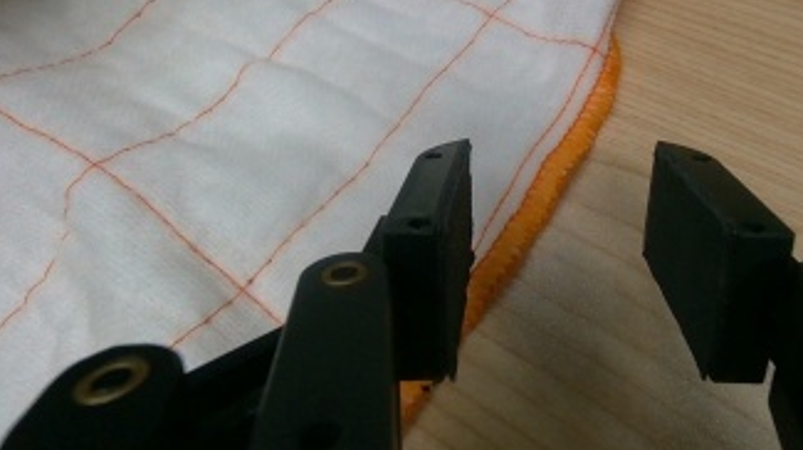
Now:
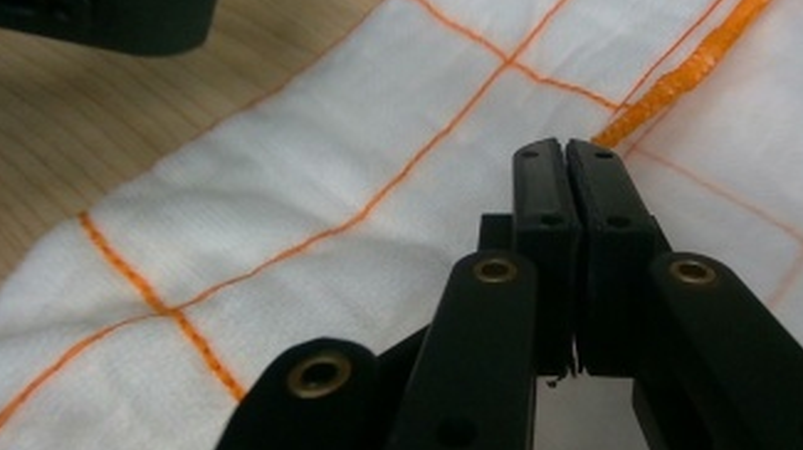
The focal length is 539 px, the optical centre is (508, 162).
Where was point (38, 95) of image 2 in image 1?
out of view
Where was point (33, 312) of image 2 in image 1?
out of view
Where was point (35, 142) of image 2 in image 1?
out of view
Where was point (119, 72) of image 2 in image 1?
out of view
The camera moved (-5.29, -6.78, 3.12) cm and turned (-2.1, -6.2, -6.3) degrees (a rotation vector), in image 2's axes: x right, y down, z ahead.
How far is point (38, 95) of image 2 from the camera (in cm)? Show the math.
Same point in image 1: out of view, so can't triangulate
Estimated depth ≈ 15.8 cm
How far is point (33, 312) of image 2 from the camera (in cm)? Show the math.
Same point in image 1: out of view, so can't triangulate
Estimated depth ≈ 10.2 cm
